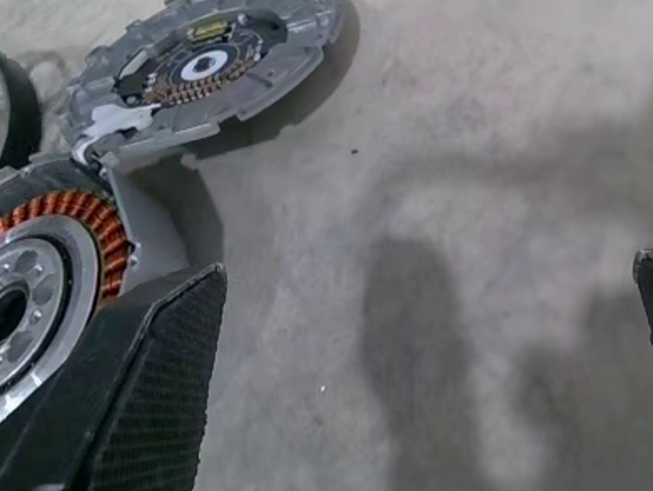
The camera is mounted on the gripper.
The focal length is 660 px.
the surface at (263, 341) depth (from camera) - 6 inches
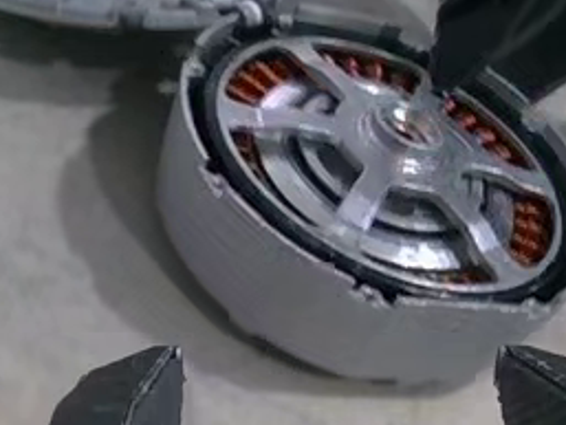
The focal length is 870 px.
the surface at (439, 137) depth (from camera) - 7 inches
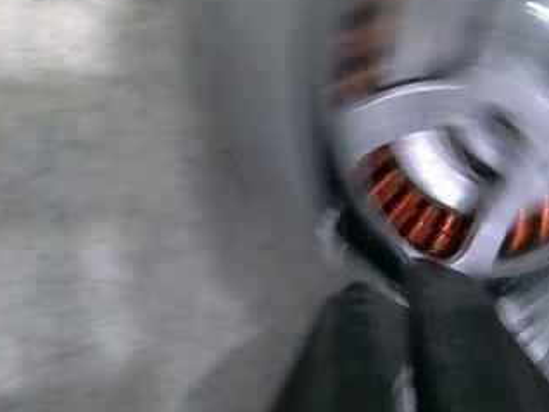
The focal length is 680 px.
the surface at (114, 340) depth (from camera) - 4 inches
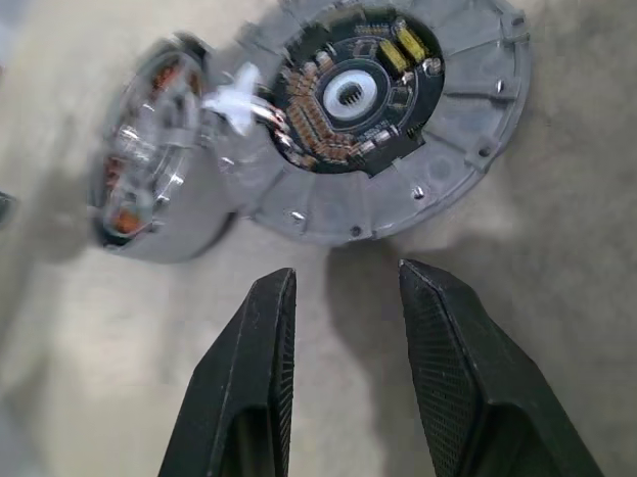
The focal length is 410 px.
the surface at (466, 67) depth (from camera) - 4 inches
